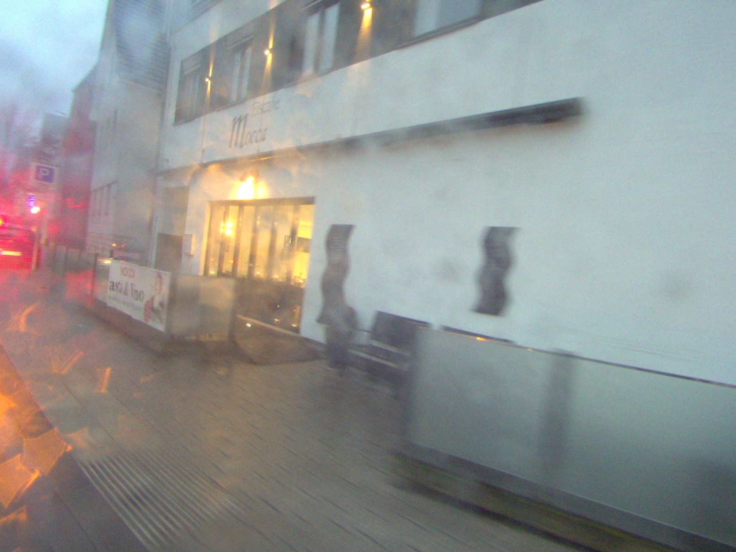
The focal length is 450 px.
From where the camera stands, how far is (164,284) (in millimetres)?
6505

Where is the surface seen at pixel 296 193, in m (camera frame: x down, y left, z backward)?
(-1.44, 1.27, -8.40)

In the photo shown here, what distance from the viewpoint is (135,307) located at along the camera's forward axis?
23.8ft

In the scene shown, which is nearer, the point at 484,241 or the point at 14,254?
the point at 484,241

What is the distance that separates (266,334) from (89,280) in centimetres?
428

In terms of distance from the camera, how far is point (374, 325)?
6.62 meters

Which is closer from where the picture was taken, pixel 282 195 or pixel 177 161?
pixel 282 195

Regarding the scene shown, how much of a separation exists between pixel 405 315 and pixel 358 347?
1007 millimetres

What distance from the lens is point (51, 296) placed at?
36.2 feet

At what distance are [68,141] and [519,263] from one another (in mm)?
33430

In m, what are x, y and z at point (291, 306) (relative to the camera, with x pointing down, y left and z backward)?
(0.50, 1.30, -7.88)

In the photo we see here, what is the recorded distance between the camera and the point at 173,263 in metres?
13.7

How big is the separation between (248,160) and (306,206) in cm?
234

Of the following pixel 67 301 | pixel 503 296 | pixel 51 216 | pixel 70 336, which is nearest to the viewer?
pixel 503 296

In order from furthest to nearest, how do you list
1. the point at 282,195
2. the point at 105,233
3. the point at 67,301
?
the point at 105,233 → the point at 67,301 → the point at 282,195

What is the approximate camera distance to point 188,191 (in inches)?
524

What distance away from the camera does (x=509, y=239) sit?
5174mm

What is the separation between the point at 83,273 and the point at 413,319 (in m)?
8.27

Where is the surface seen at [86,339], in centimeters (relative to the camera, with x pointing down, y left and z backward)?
(93, 426, -717)

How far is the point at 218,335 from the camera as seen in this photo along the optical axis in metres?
6.89

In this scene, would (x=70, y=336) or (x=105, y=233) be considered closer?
(x=70, y=336)

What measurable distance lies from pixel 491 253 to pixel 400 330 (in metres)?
1.66

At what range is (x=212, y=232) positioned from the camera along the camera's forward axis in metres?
11.1
